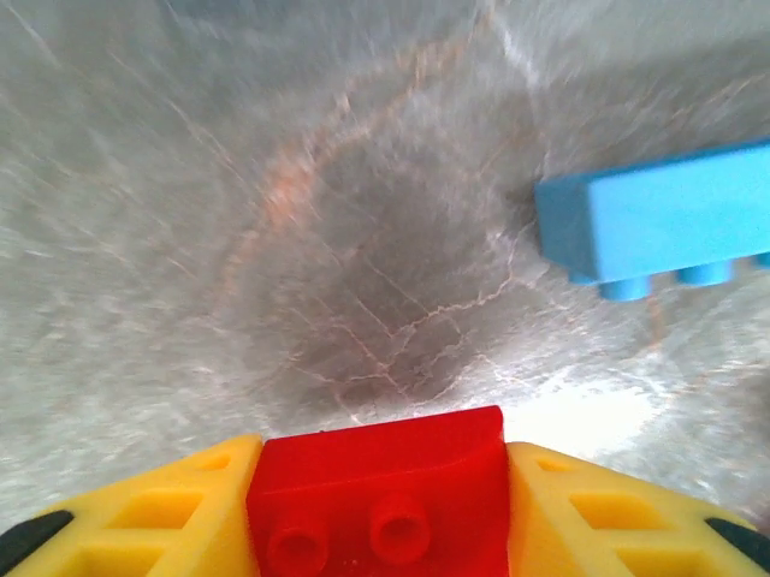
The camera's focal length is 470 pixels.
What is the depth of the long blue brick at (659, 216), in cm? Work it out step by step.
Actual size ≈ 2.0 cm
Edges: (650, 162), (669, 270)
Size in pixels = √((669 - 650)² + (270 - 162)²) = 110 px
Distance = focal length × actual size / size in pixels = 470 × 2.0 / 110 = 8.5 cm
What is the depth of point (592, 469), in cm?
7.8
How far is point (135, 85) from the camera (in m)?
0.109
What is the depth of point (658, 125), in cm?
11.1
